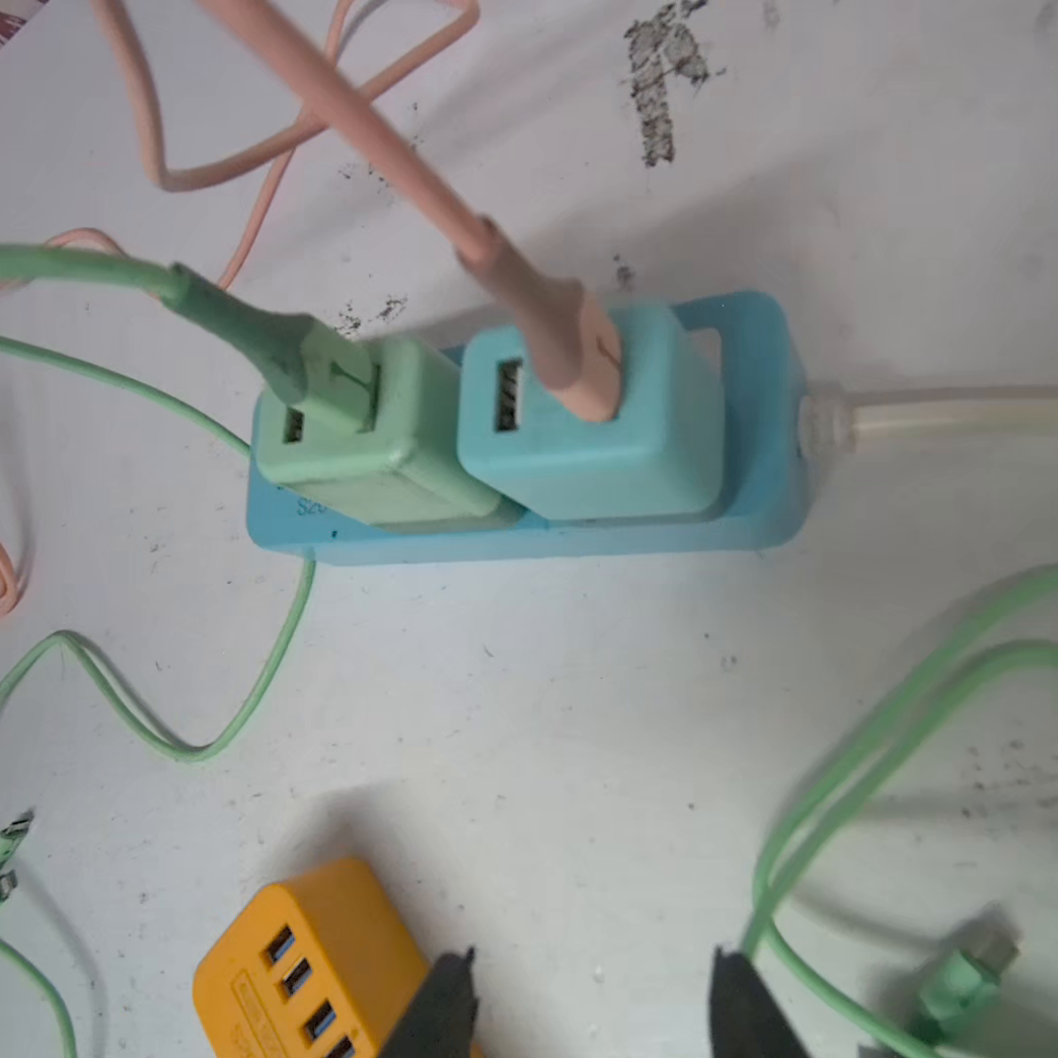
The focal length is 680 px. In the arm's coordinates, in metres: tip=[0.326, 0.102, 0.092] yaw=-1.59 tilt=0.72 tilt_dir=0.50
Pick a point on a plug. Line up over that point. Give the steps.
Plug: pixel (639, 466)
Where the gripper would land: (726, 870)
Offset right in the image ≈ 0.005 m (measured parallel to the ground, though from here the point appears left of the landing spot)
Offset up in the image ≈ 0.073 m
Image right, in the arm's axes = (cos(yaw), sin(yaw)) = (cos(-1.59), sin(-1.59)) = (-0.019, -1.000)
Image up, in the arm's axes = (-sin(yaw), cos(yaw)) = (1.000, -0.019)
Move = offset right × image right + offset up × image up = 0.005 × (-0.019, -1.000) + 0.073 × (1.000, -0.019) = (0.073, -0.006) m
Target = tip + move = (0.326, 0.102) + (0.073, -0.006) = (0.399, 0.096) m
Distance to move = √(0.073² + (-0.006)²) = 0.073 m
Lined up already (within 0.02 m)? 0.073 ≥ 0.02, so no
